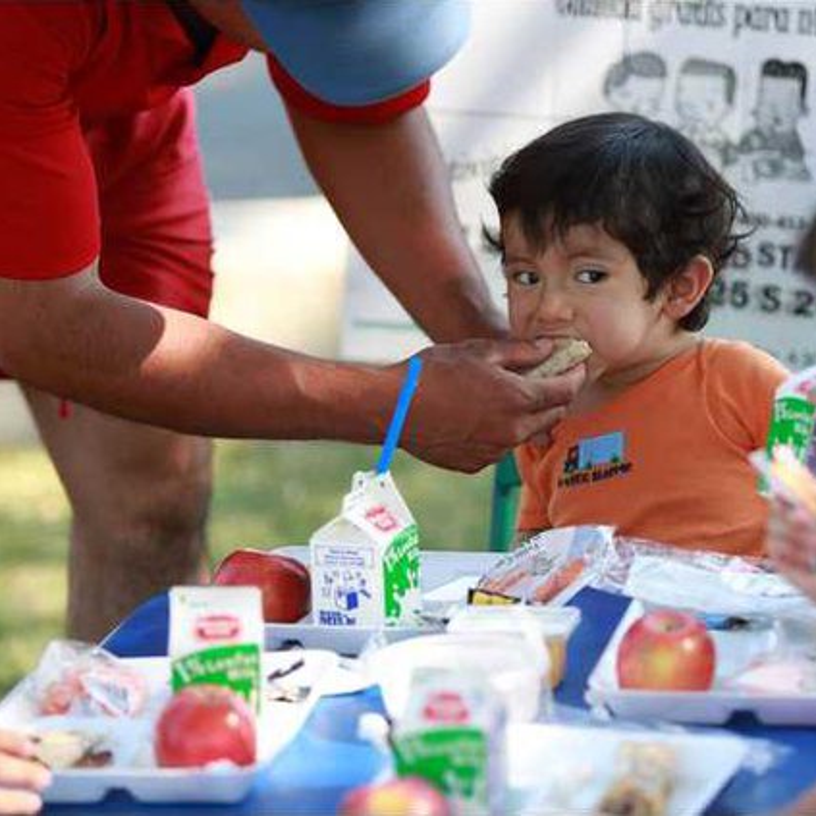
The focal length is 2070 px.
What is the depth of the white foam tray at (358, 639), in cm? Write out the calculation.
Endpoints: (279, 550), (499, 558)
Physical size ≈ 26.3 cm
Apparent size = √((499 − 279)² + (558 − 550)²) = 220 px
Depth = focal length × physical size / apparent size = 2070 × 26.3 / 220 = 247.5 cm
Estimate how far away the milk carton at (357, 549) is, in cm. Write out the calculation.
Endpoints: (364, 471), (364, 627)
Physical size ≈ 17.6 cm
Apparent size = 627 − 471 = 156 px
Depth = focal length × physical size / apparent size = 2070 × 17.6 / 156 = 233.5 cm
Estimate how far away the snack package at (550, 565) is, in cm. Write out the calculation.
Endpoints: (470, 603), (612, 529)
Physical size ≈ 19.4 cm
Apparent size = √((612 − 470)² + (603 − 529)²) = 160 px
Depth = focal length × physical size / apparent size = 2070 × 19.4 / 160 = 251.0 cm
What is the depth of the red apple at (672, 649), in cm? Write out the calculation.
Endpoints: (617, 651), (716, 651)
Physical size ≈ 10.0 cm
Apparent size = 716 − 617 = 99 px
Depth = focal length × physical size / apparent size = 2070 × 10.0 / 99 = 209.1 cm
